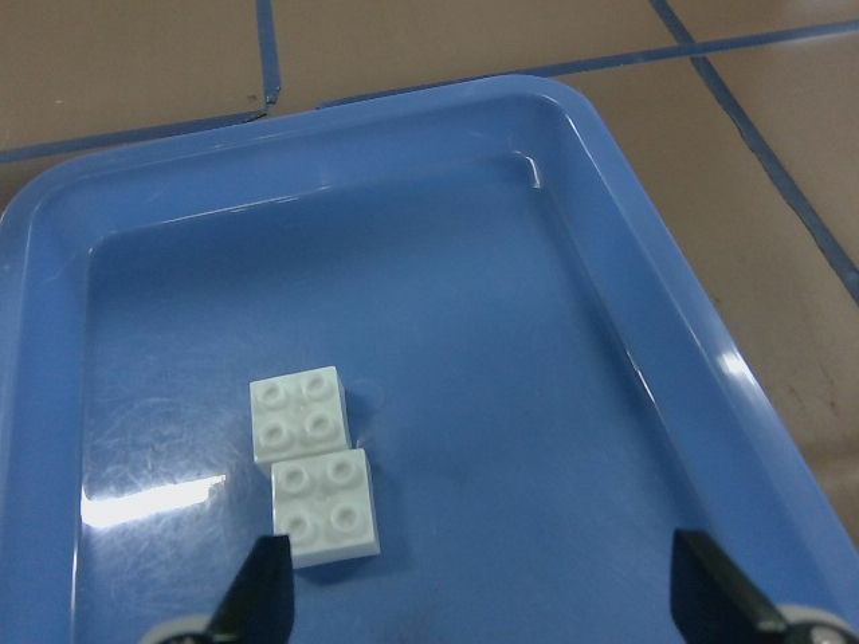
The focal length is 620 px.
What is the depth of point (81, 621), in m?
0.207
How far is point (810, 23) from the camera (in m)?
0.367
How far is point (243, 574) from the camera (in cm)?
12.6
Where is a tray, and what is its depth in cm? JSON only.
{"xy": [458, 244], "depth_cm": 28.5}
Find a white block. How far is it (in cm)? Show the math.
Location: (320, 493)
Edge pixels: (314, 457), (332, 561)
Size in the image = sqrt((332 - 314)^2 + (561 - 457)^2) = 106 px
Actual size ≈ 3.4 cm
Distance from the camera = focal length * actual size / size in the image = 620 * 3.4 / 106 = 19.9 cm
